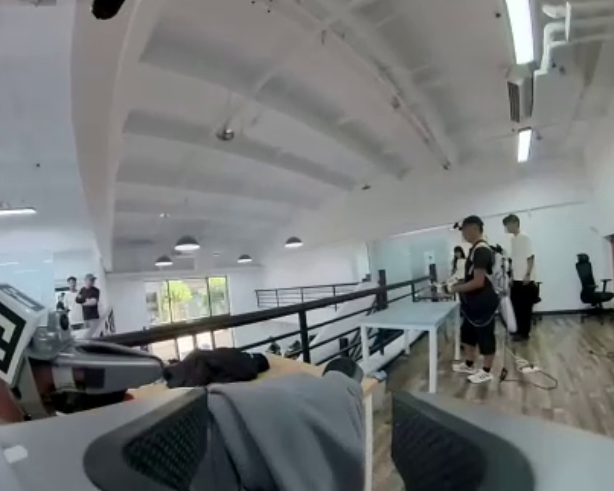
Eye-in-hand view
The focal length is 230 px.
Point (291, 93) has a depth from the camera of 2.88 m.
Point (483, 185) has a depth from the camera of 4.25 m.
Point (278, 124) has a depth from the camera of 3.65 m.
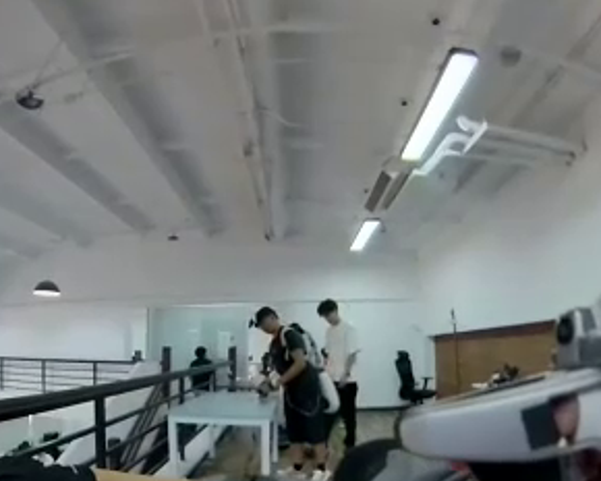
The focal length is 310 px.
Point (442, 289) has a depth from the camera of 5.11 m.
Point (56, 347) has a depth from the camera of 5.05 m.
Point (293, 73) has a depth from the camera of 2.77 m.
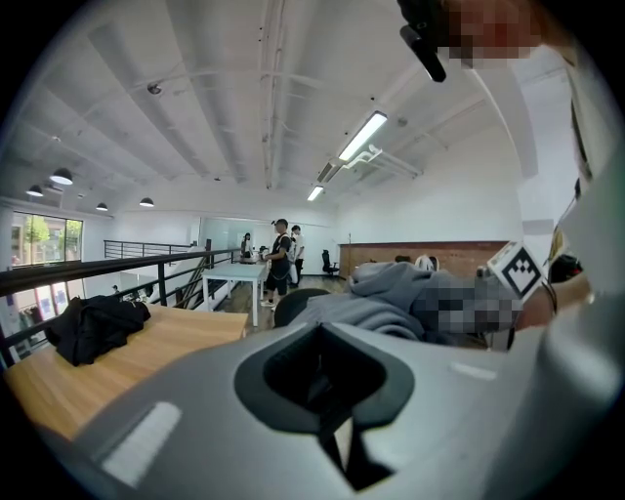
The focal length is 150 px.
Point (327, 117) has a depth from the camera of 2.10 m.
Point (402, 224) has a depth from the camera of 2.98 m.
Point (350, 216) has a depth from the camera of 5.09 m.
